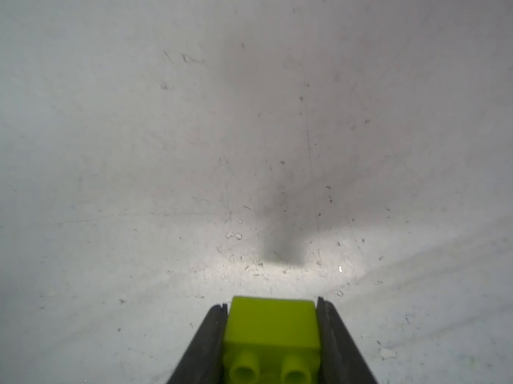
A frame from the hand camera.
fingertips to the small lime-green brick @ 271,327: 1.5 centimeters
